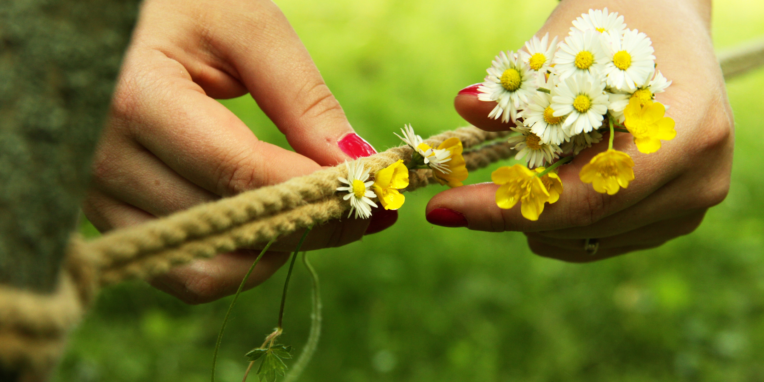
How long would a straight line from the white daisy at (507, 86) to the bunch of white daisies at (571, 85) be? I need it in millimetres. Roughly 24 millimetres in a straight line.
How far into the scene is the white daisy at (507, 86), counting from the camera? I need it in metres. 0.216 metres, roughly.
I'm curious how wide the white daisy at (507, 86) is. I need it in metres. Just about 0.024 metres.
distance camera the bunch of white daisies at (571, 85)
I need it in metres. The depth is 0.199 metres.
